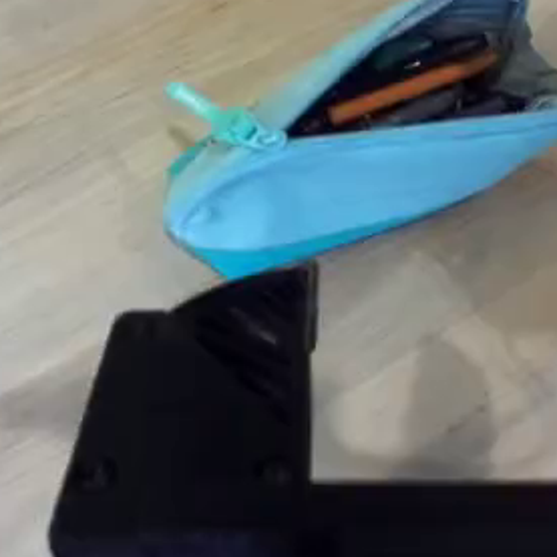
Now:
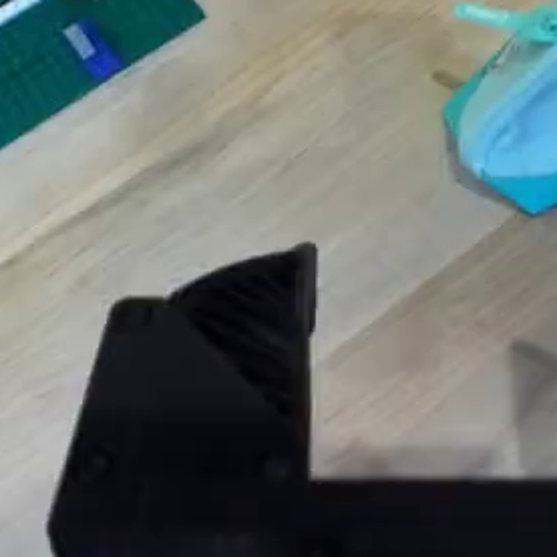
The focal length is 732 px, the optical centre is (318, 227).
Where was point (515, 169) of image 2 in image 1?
[209, 242]
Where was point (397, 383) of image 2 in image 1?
[71, 424]
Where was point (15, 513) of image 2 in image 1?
out of view
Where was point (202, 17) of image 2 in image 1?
out of view
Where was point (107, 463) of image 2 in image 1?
on the gripper
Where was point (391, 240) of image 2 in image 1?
[95, 286]
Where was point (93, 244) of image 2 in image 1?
out of view
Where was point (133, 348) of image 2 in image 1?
on the gripper
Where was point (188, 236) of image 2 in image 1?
out of view
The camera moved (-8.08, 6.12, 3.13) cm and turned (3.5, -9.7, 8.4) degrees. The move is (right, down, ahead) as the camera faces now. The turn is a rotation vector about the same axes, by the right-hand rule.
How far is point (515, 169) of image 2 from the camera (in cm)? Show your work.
Same point in image 1: (209, 242)
Lens distortion: small
With the camera's turn undone = (209, 242) rotated by (-3.5, 9.7, -8.4) degrees = (340, 293)
Shift in x = 340 - 515 = -175 px
Pixels from centre = 340 - 318 = 22 px
Depth = (focal length × move right - pixels from centre × move ahead) / shift = (732 × (-8.08) - 22 × 3.13) / (-175) = (-5914.56 - 68.86) / (-175) = -5983.42 / (-175) = 34.2 cm
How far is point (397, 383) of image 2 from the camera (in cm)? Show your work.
Same point in image 1: (71, 424)
Lens distortion: small
With the camera's turn undone = (71, 424) rotated by (-3.5, 9.7, -8.4) degrees = (233, 489)
Shift in x = 233 - 397 = -164 px
Pixels from centre = 233 - 318 = -85 px
Depth = (focal length × move right - pixels from centre × move ahead) / shift = (732 × (-8.08) - (-85) × 3.13) / (-164) = (-5914.56 - (-266.05)) / (-164) = -5648.51 / (-164) = 34.4 cm
